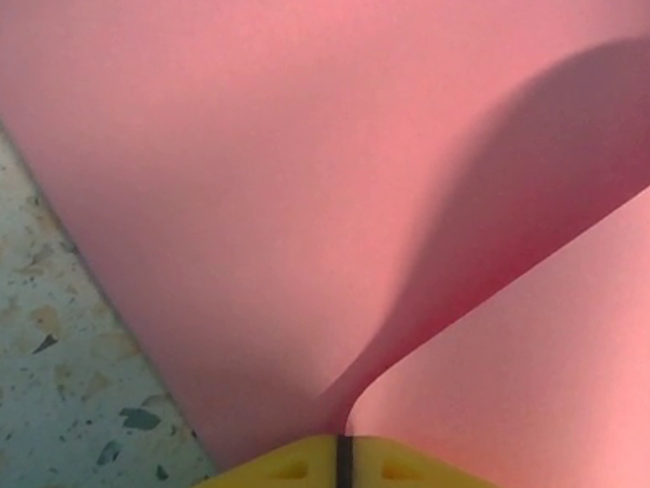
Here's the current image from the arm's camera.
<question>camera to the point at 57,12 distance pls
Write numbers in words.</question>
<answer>Nine centimetres.</answer>
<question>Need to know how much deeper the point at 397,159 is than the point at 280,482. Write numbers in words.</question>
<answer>Two centimetres.</answer>
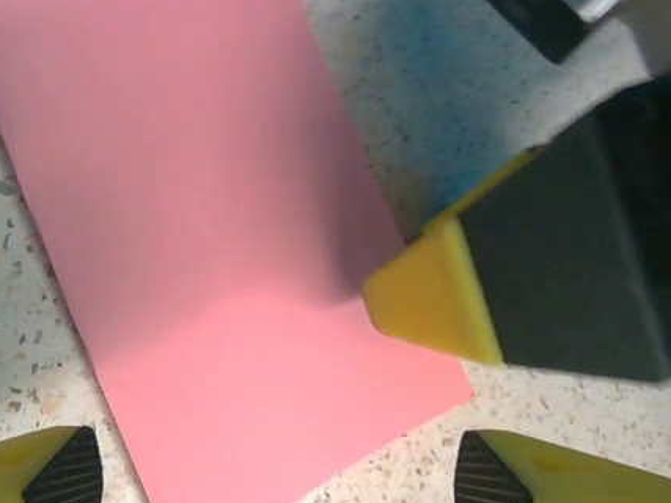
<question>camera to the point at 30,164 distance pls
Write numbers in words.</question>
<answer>Thirteen centimetres.</answer>
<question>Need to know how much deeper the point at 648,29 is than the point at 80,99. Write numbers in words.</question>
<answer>Three centimetres.</answer>
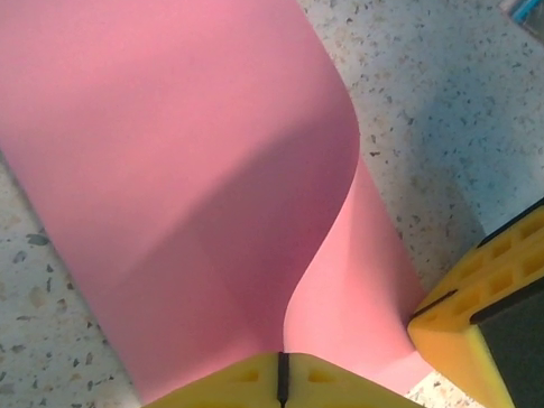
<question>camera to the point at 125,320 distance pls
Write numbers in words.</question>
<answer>Twelve centimetres.</answer>
